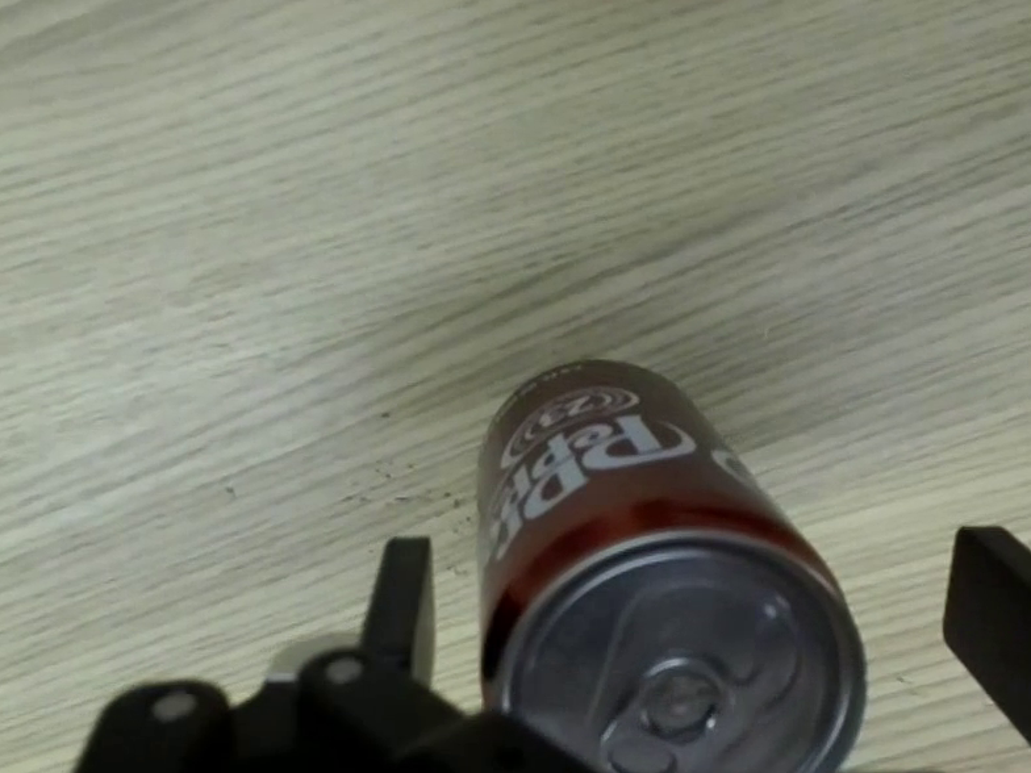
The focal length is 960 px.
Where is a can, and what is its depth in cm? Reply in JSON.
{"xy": [675, 655], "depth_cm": 13.9}
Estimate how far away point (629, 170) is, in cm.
21.8
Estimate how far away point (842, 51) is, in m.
0.211
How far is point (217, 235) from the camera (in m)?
0.221
